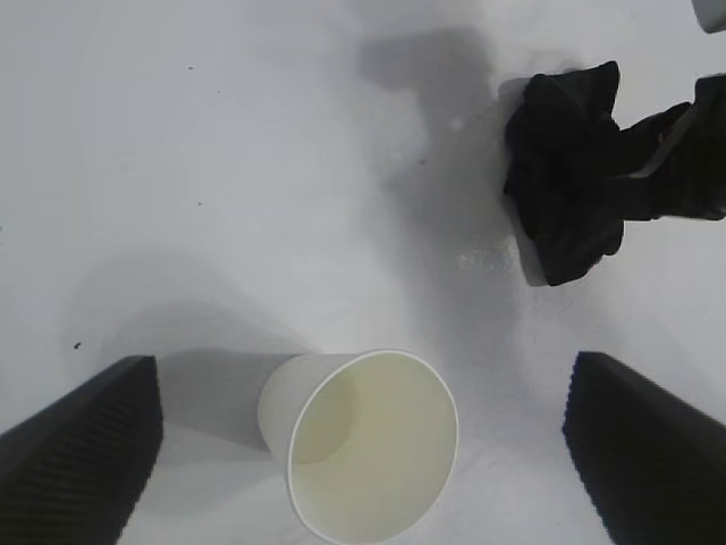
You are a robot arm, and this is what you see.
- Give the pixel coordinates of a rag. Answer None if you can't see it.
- [562, 193]
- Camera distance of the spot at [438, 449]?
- About 236 mm.
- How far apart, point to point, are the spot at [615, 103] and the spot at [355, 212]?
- About 196 mm.
